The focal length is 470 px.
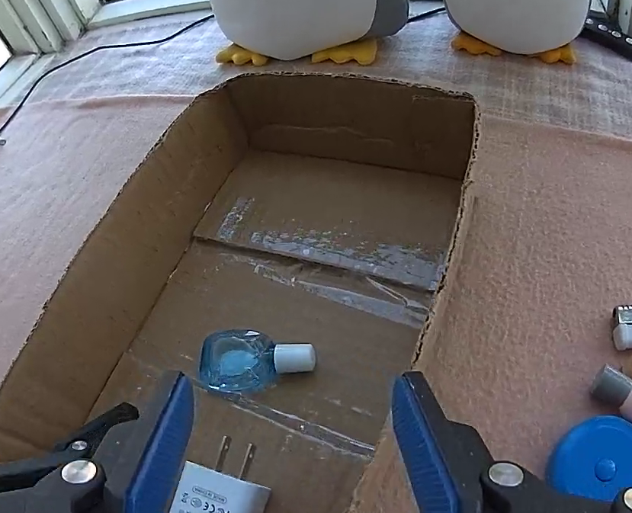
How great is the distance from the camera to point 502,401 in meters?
0.194

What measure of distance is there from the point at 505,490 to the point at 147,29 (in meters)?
0.595

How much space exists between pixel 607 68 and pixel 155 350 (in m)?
0.386

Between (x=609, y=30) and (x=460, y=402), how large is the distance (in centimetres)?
34.7

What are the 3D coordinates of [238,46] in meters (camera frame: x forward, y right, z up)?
(0.401, -0.070, 0.194)

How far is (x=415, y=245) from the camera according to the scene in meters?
0.242

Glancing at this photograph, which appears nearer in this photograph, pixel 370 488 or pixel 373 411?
pixel 370 488

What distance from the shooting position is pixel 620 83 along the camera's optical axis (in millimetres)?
293

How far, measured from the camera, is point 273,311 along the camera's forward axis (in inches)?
9.50

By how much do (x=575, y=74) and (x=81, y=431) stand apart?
39.8 centimetres

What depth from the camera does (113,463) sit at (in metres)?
0.077

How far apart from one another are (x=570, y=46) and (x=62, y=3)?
621mm

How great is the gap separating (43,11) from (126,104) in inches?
12.10

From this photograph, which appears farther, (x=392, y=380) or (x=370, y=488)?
(x=392, y=380)

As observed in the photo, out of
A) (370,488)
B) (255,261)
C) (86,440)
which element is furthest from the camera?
(255,261)

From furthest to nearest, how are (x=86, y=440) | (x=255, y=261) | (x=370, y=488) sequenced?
(x=255, y=261)
(x=86, y=440)
(x=370, y=488)

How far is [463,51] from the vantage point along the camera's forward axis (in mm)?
346

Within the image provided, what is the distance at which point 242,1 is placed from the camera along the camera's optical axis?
0.344 m

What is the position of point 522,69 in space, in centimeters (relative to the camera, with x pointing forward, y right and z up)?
(32.0, 16.1, 14.4)

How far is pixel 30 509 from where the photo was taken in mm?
60

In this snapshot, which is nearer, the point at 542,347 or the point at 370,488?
the point at 370,488

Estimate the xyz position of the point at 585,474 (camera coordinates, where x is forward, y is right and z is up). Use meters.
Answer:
(0.155, 0.111, -0.088)

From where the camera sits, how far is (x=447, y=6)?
0.329 meters
